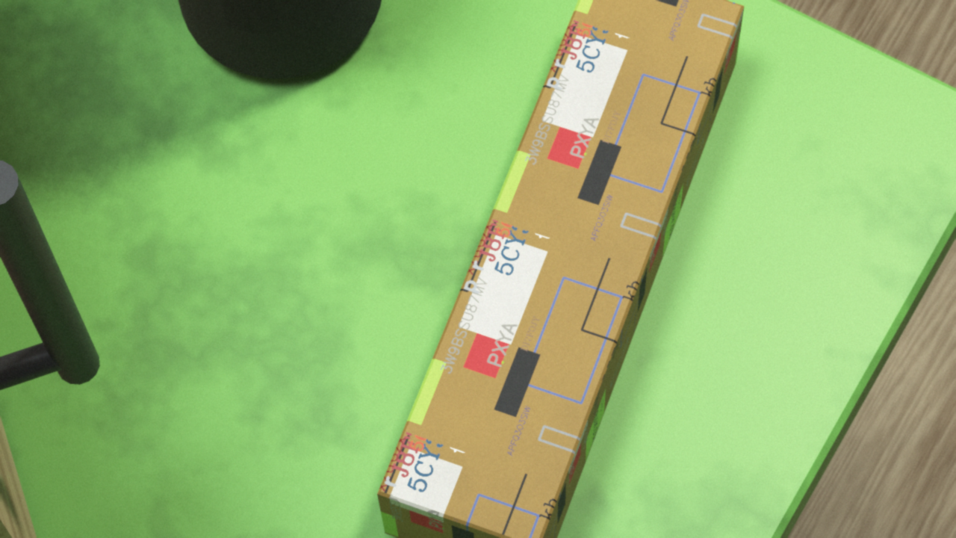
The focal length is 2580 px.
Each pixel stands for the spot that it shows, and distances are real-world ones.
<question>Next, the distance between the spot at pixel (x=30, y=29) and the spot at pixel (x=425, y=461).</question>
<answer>approximately 199 mm</answer>
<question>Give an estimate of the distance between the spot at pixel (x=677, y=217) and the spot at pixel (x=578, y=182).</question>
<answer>approximately 45 mm</answer>
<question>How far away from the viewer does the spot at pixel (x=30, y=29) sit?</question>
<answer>approximately 785 mm</answer>
